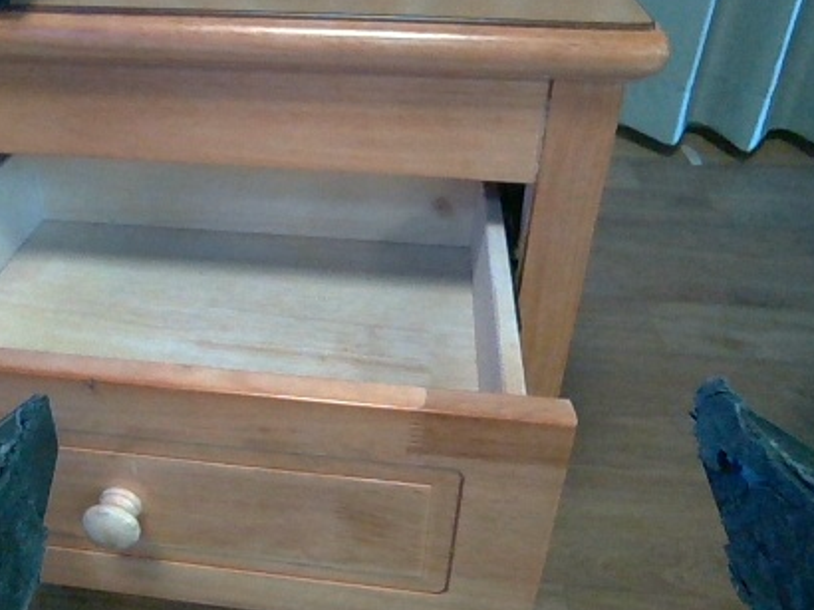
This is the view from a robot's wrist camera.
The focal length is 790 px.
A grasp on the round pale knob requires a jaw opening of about 2.2 centimeters.
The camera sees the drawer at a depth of 48.4 centimeters.
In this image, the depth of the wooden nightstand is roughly 43.8 centimeters.
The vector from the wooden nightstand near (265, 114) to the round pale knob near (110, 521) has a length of 22.5 centimeters.
